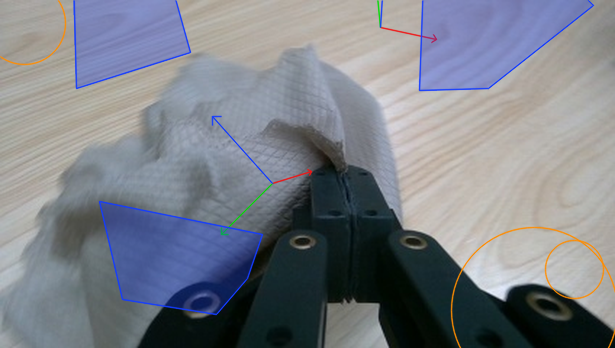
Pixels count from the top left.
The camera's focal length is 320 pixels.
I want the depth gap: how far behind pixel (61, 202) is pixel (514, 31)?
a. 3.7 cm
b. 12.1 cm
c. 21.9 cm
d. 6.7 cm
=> b
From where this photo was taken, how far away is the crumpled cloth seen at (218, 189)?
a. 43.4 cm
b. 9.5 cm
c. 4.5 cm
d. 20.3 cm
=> b
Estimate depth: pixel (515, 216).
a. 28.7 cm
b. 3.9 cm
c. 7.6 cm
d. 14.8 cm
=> d
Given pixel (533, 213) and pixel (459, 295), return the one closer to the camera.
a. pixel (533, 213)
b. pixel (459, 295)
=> b
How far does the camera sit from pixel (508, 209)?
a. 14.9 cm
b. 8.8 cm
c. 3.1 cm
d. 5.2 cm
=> a
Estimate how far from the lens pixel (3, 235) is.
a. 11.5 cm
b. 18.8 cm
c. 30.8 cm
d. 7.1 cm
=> a
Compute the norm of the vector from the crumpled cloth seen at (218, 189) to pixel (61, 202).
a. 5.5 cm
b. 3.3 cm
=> a
